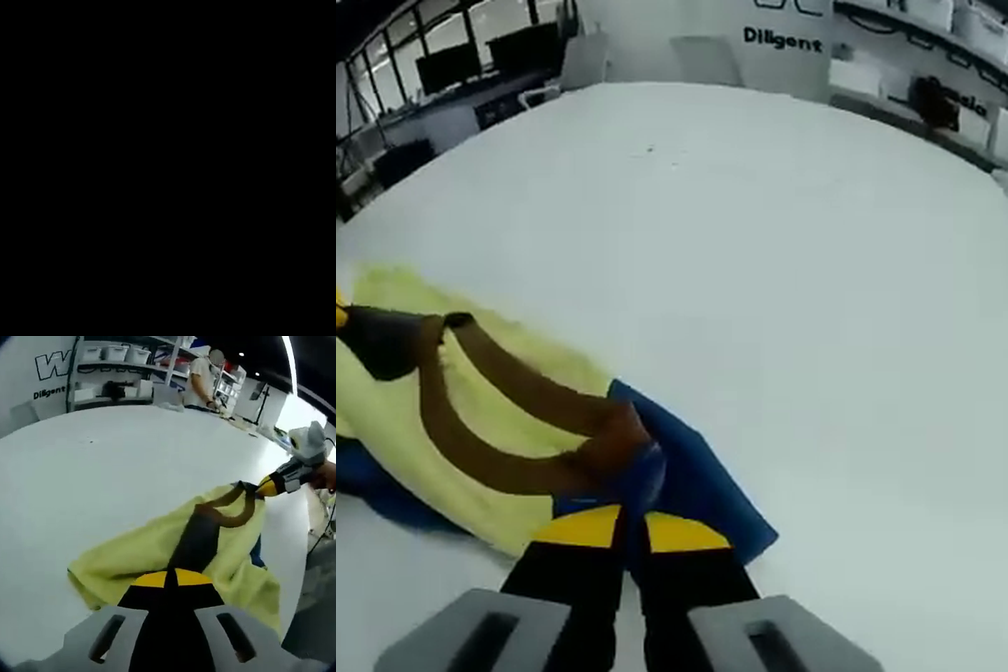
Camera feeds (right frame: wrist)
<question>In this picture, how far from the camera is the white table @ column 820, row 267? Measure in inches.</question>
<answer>10 in</answer>
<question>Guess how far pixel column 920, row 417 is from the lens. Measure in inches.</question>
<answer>7 in</answer>
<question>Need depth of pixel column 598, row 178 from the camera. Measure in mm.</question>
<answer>363 mm</answer>
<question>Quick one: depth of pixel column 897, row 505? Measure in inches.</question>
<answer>6 in</answer>
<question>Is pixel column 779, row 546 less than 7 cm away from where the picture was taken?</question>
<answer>No</answer>
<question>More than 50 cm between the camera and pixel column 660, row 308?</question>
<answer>No</answer>
